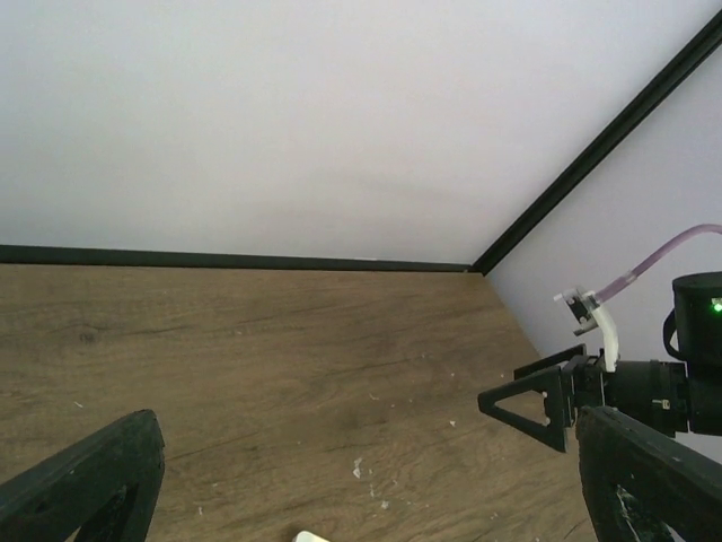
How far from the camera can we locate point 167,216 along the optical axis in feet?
1.68

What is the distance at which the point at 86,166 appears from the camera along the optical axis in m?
0.42

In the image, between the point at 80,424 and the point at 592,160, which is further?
the point at 592,160

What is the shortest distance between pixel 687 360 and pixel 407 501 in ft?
1.01

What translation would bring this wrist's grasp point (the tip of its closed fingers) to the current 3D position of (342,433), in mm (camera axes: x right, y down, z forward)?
(-27, 143, 403)

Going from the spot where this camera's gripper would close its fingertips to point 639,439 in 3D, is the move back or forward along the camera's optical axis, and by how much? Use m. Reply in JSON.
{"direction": "back", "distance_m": 0.023}

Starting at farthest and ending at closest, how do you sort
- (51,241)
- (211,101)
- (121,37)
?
1. (51,241)
2. (211,101)
3. (121,37)

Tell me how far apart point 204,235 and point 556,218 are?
26.23 inches

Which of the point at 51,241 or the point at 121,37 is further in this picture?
the point at 51,241

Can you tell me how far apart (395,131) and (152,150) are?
0.29m

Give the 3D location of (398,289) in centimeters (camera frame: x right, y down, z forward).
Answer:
(5.6, 2.5, 74.5)

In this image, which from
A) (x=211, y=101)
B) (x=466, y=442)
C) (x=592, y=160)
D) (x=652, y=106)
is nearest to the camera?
(x=211, y=101)

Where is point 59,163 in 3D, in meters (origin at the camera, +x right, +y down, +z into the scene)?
(-0.285, -0.104, 0.407)

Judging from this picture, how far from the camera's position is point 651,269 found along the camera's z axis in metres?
0.74

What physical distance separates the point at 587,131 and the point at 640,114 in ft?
0.29

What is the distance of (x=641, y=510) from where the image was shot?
78mm

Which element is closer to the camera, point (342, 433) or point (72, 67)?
point (72, 67)

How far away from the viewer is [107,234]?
0.49 meters

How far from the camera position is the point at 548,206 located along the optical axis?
872 mm

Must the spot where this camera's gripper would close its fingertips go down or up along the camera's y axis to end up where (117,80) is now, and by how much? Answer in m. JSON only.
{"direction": "up", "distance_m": 0.201}

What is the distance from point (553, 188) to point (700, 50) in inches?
11.75

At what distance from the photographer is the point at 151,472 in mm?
90

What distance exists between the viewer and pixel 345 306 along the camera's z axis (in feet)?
2.12

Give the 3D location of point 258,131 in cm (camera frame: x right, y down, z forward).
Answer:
(-11.6, -15.6, 48.0)

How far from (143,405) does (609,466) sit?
0.42 meters

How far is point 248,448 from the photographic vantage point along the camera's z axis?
429 mm

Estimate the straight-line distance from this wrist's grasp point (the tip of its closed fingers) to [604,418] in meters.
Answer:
0.05
